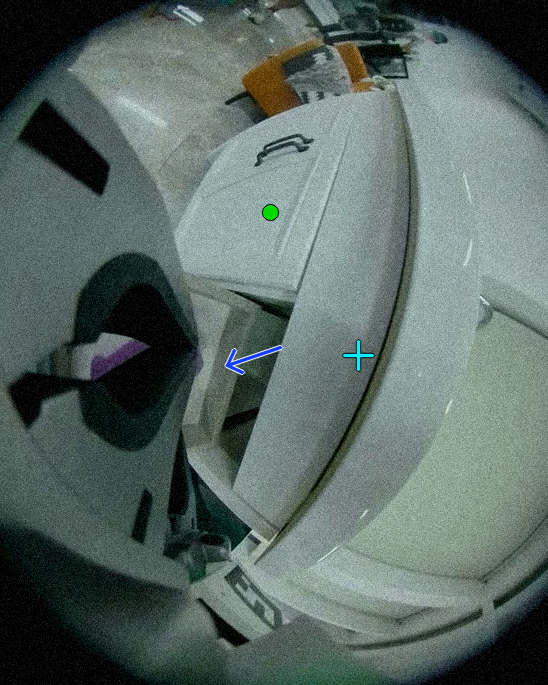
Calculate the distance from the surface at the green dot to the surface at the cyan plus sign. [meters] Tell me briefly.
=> I'd say 0.221 m.
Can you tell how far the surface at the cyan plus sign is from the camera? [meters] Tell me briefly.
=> Close to 0.124 m.
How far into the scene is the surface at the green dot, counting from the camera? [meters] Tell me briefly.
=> About 0.192 m from the camera.
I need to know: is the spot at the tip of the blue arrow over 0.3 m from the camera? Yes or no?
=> No.
